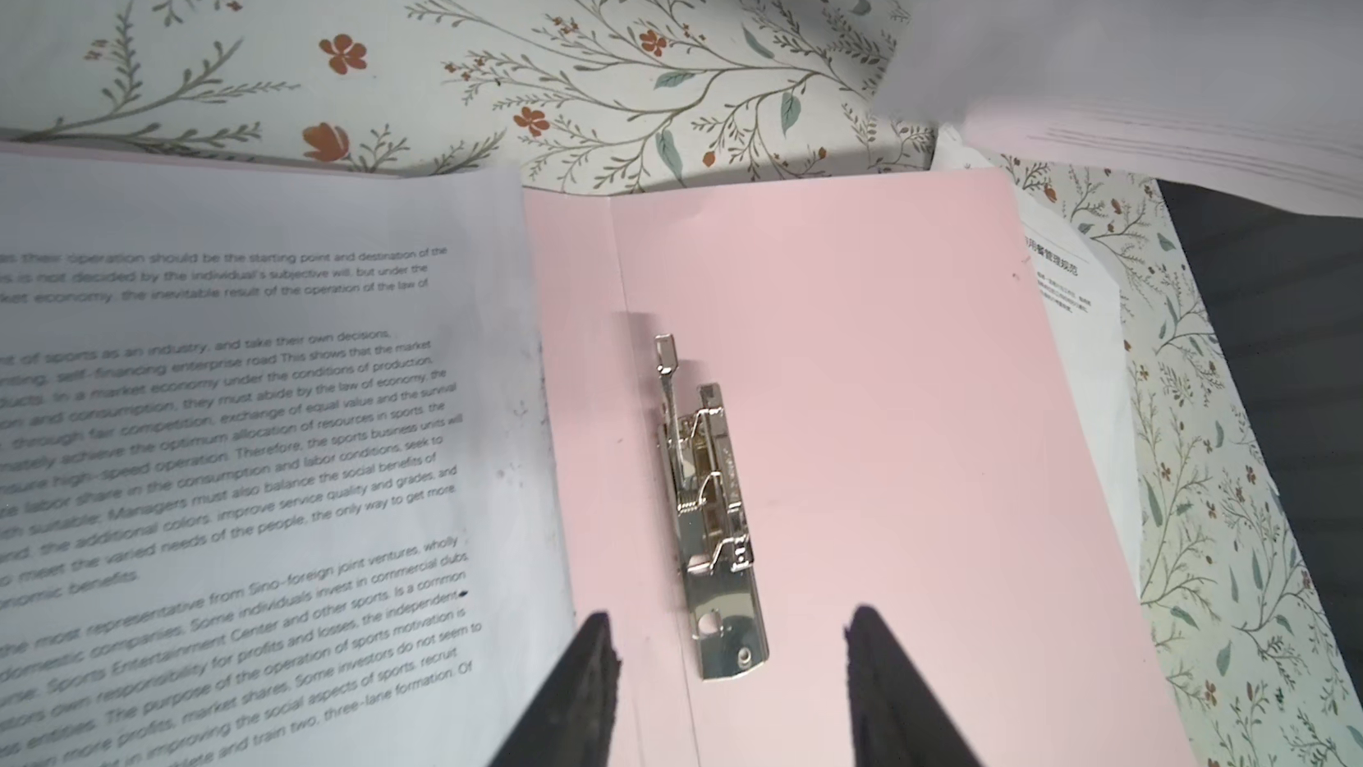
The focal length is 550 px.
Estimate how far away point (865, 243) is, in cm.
31.8
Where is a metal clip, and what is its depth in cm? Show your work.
Position in the image: (693, 438)
Opposite edges: (673, 510), (742, 498)
Size in pixels = √((742 − 673)² + (510 − 498)²) = 70 px
Physical size ≈ 2.9 cm
Distance = focal length × physical size / size in pixels = 550 × 2.9 / 70 = 22.8 cm
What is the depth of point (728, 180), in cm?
30.4
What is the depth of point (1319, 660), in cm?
46.5
